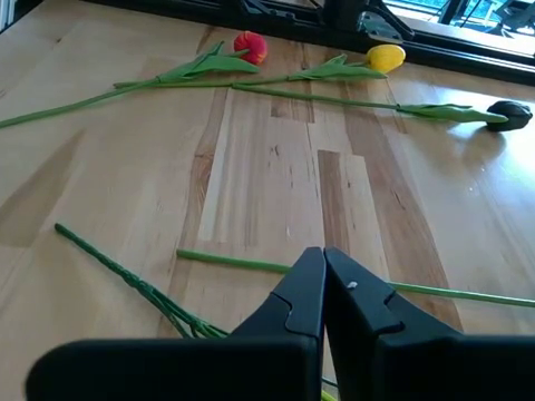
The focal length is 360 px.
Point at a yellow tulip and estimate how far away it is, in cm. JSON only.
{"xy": [386, 55], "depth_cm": 43.9}
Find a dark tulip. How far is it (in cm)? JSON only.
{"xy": [506, 107], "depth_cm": 40.1}
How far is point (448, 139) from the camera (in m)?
0.385
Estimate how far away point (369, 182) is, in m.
0.312
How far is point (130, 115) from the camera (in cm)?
30.9
